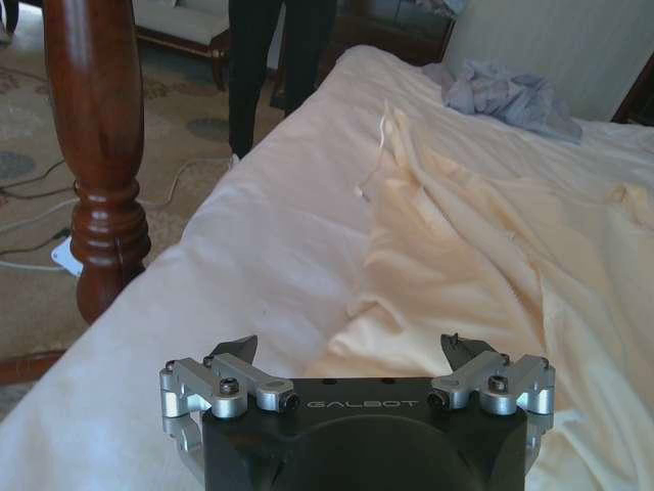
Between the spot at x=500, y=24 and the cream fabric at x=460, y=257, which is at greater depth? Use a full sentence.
Depth comparison of the spot at x=500, y=24 and the cream fabric at x=460, y=257: the farther is the spot at x=500, y=24.
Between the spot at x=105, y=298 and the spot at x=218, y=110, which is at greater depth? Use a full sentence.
Depth comparison of the spot at x=105, y=298 and the spot at x=218, y=110: the farther is the spot at x=218, y=110.
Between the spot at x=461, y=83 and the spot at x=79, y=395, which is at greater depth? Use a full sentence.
Depth comparison of the spot at x=461, y=83 and the spot at x=79, y=395: the farther is the spot at x=461, y=83.
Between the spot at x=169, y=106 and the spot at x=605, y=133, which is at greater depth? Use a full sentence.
Depth comparison of the spot at x=169, y=106 and the spot at x=605, y=133: the farther is the spot at x=169, y=106.
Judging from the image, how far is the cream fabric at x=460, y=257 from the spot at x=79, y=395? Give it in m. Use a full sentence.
The direct distance between the cream fabric at x=460, y=257 and the spot at x=79, y=395 works out to 0.30 metres.
